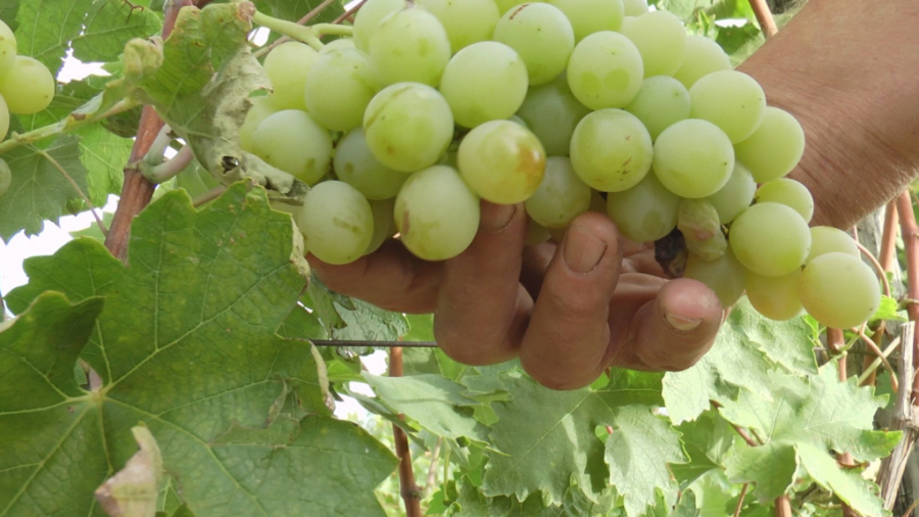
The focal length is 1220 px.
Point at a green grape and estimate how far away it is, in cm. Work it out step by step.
Position in the image: (436, 214)
Edge pixels: (435, 166), (438, 260)
Span in pixels = sqrt((438 - 435)**2 + (260 - 166)**2) = 94 px
Real span ~ 2.1 cm
Depth = focal length * real span / span in pixels = 1220 * 2.1 / 94 = 27.3 cm
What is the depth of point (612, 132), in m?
0.275
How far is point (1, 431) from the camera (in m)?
0.273
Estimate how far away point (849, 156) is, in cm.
39.6
